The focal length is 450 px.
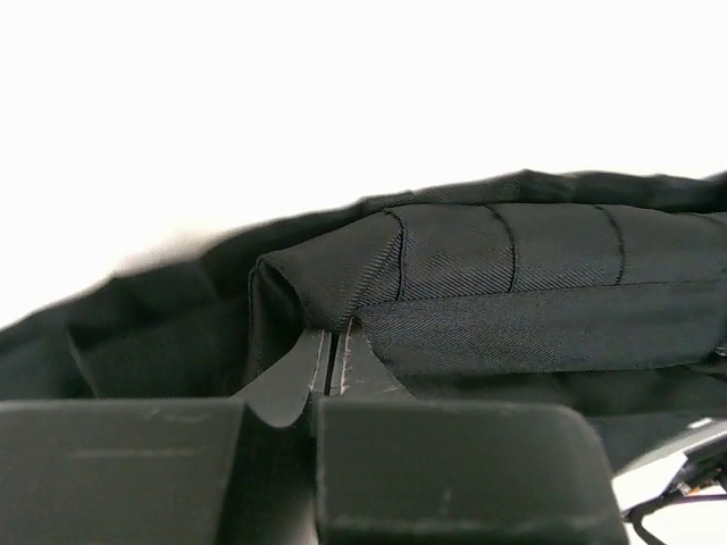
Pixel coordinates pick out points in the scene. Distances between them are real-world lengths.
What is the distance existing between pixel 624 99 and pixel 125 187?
7.34 inches

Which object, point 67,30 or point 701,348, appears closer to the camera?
point 67,30

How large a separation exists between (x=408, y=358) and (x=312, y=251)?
0.167 ft

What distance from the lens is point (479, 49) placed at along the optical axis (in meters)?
0.144

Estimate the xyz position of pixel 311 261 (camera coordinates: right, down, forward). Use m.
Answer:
(-0.013, -0.005, 0.134)

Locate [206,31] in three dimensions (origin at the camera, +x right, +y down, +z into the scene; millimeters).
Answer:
(-38, -63, 114)

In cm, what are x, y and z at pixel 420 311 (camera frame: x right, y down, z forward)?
(2.2, 1.2, 14.9)

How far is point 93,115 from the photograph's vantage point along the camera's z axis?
114 millimetres

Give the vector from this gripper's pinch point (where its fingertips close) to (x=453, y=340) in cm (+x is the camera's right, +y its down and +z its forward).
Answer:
(4.0, 0.5, 0.7)

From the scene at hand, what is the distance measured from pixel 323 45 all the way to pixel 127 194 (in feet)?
0.229

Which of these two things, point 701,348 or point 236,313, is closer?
point 236,313

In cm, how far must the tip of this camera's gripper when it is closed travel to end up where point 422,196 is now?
5.6

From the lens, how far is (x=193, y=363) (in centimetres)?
14.7

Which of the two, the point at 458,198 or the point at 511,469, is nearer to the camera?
the point at 511,469

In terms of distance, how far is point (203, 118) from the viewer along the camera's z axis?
124 mm

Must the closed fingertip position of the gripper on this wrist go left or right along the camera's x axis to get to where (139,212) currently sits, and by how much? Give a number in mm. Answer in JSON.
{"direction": "left", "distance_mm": 58}

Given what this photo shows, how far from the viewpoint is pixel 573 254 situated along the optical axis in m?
0.166

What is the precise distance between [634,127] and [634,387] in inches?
4.57

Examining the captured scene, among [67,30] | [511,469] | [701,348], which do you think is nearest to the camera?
[511,469]

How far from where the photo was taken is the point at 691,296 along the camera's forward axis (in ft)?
0.629

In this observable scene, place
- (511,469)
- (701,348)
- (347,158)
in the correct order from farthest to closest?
(701,348) > (347,158) > (511,469)

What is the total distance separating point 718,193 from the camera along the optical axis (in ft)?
0.727

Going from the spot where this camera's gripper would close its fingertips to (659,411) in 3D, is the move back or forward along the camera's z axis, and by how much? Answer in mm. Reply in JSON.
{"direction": "forward", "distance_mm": 52}

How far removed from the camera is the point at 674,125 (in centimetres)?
19.5

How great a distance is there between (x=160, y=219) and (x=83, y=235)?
0.021 meters

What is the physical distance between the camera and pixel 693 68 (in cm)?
18.3

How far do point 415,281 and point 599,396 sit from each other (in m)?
0.115
